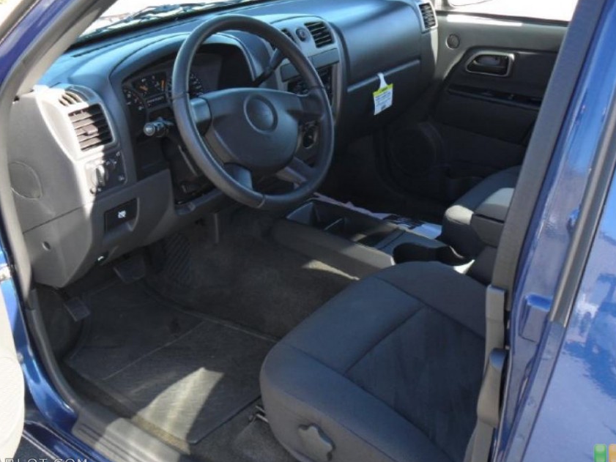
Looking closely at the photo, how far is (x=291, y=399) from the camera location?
152cm

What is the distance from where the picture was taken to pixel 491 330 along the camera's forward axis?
106cm

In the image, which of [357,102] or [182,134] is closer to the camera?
[182,134]

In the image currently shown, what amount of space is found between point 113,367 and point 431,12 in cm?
202

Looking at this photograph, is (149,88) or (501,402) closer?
(501,402)

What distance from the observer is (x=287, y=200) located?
1975 millimetres

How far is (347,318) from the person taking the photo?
1.74 metres

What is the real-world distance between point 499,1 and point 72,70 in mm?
2001

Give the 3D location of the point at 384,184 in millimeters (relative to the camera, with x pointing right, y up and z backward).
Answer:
(351, 216, -3303)

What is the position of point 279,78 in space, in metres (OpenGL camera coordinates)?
(-0.09, 0.49, -2.32)

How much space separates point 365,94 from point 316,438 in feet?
5.51

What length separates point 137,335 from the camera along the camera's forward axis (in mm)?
2475

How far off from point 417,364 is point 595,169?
2.86 ft

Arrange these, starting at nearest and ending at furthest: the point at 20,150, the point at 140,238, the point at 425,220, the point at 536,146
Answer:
the point at 536,146 < the point at 20,150 < the point at 140,238 < the point at 425,220

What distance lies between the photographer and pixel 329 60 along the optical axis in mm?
2572

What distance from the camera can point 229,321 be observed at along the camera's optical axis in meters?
2.56

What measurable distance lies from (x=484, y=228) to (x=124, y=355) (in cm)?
123

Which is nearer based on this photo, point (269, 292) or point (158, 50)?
point (158, 50)

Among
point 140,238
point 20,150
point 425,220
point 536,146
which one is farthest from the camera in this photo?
point 425,220

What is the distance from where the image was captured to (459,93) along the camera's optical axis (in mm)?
3144

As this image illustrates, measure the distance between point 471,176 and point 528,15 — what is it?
70cm

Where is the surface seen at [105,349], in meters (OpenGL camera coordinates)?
(-0.68, -0.40, -2.40)

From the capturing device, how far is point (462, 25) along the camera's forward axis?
3.13 m
